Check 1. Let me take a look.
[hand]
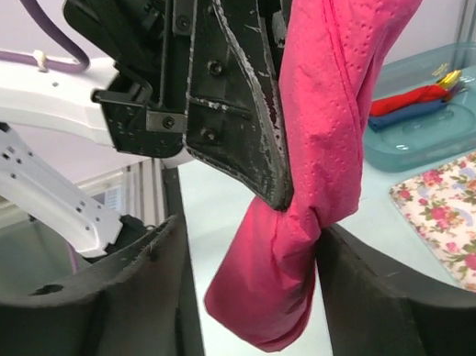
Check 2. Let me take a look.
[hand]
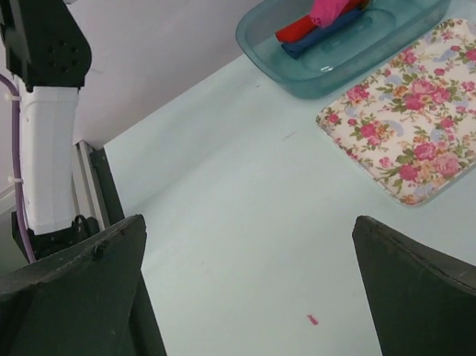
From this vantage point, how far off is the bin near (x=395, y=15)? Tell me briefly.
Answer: 0.634 meters from the camera.
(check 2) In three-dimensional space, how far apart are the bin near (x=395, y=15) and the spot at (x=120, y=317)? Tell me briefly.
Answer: They're about 0.696 meters apart.
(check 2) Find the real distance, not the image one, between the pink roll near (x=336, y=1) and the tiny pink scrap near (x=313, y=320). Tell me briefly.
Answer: About 0.454 meters.
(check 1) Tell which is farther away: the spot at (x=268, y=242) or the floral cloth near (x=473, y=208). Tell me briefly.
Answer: The floral cloth near (x=473, y=208) is the more distant one.
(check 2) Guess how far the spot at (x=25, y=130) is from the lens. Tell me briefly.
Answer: Depth: 0.420 meters.
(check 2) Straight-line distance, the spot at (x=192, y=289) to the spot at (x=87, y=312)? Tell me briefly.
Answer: It's about 0.437 meters.
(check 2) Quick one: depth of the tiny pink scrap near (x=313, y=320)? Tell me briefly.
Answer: About 0.436 meters.
